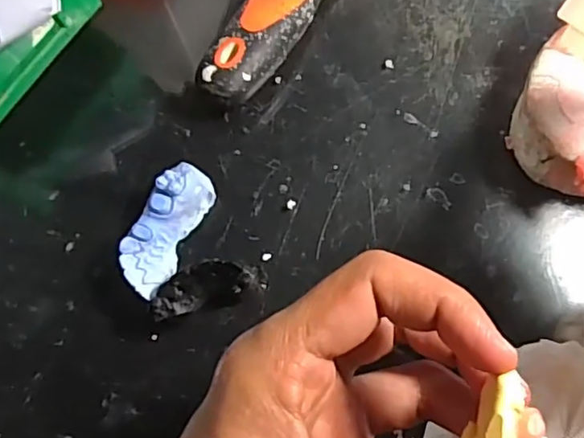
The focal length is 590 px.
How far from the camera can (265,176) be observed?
29.6cm

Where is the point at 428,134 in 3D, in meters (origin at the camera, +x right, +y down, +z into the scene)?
(0.071, -0.043, 0.294)

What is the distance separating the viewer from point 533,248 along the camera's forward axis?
0.876 feet

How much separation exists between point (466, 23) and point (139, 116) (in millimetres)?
199

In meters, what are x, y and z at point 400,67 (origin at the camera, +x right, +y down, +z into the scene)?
(0.059, -0.080, 0.307)

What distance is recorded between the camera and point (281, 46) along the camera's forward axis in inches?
11.66

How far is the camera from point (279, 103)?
30.9 cm

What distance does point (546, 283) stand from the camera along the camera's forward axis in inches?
10.22

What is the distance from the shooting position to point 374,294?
0.162m

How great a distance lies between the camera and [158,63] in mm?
368

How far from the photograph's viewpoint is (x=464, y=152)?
28.8 cm

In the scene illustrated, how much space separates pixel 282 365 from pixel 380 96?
18.5cm

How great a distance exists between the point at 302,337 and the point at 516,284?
144 mm

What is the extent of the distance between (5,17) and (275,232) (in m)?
0.146

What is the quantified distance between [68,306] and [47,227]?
43 millimetres

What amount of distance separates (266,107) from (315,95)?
2.6cm

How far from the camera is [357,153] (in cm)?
29.4

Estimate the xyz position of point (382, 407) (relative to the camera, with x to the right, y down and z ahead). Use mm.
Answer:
(31, 61, 190)
